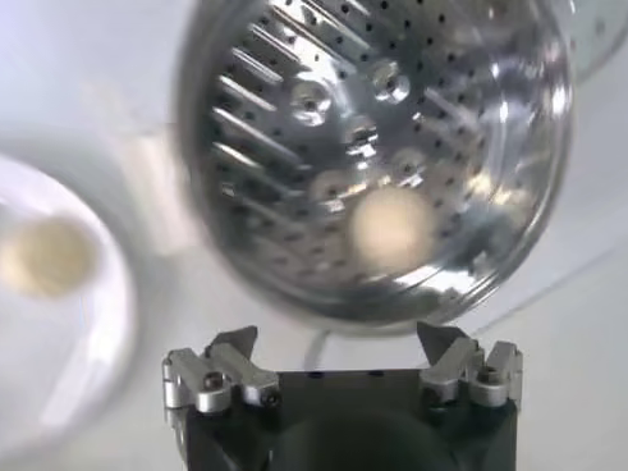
Query: How far does the baozi at 390,222 sit from the steamer at 301,205? I need it in meters. Roughly is fine.
Result: 0.08 m
Query: Compute the depth of the baozi at 390,222 in camera coordinates. I need it in meters. Roughly is fine.
Result: 0.35 m
Query: What's the depth of the steamer at 301,205 in this frame? I need it in meters. Roughly is fine.
Result: 0.36 m
